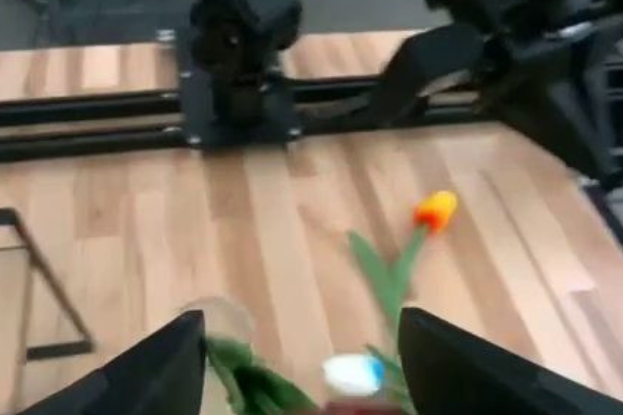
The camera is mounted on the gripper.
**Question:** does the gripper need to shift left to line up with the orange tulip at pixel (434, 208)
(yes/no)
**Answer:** no

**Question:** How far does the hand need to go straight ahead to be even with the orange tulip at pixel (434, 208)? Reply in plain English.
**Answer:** Along where the gripper points, the separation between its tips and the orange tulip at pixel (434, 208) is 34.5 cm.

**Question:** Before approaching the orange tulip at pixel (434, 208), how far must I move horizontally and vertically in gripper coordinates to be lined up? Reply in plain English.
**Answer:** The alignment correction needed for the orange tulip at pixel (434, 208) in the gripper's frame is 15.2 cm right and 6.5 cm down.

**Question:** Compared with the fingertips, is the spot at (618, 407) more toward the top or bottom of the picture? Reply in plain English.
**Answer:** The spot at (618, 407) is closer to the bottom edge than the fingertips.

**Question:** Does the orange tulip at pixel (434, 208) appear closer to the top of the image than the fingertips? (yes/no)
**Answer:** Yes.

